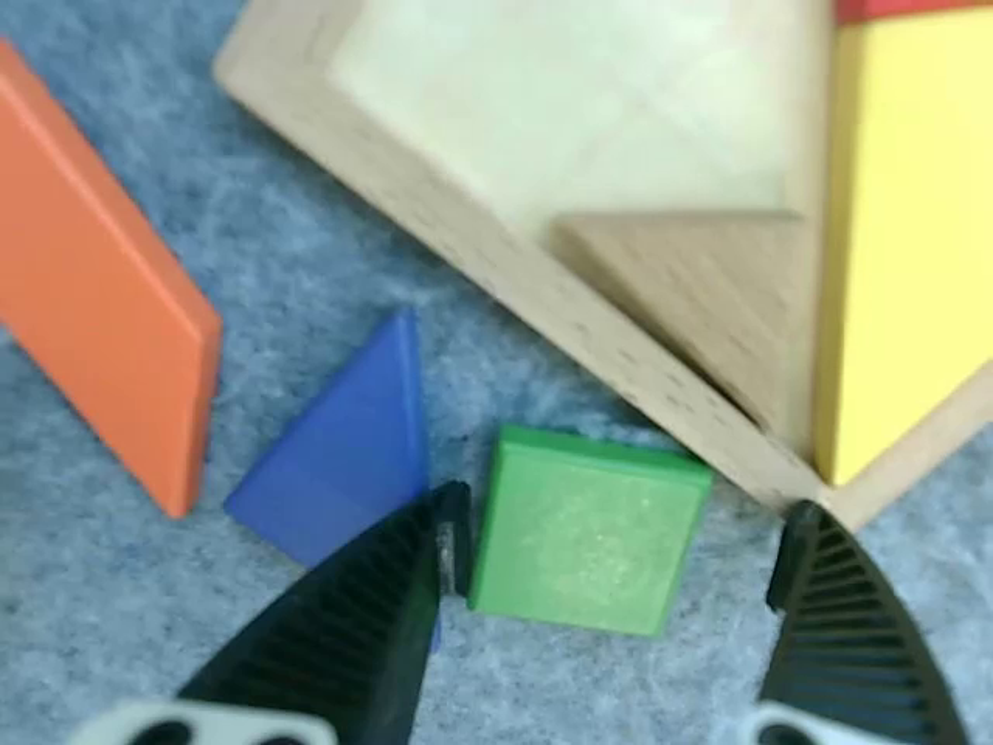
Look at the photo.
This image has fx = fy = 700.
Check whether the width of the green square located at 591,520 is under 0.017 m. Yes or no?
No
